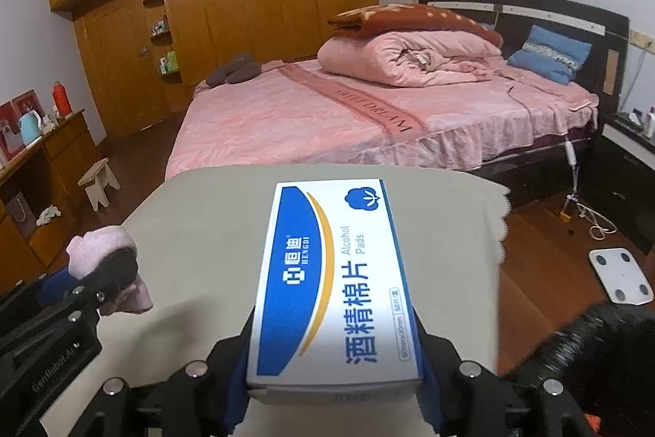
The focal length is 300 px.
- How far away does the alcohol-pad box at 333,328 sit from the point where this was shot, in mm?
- About 91mm.
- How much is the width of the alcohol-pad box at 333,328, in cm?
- About 5.3cm.
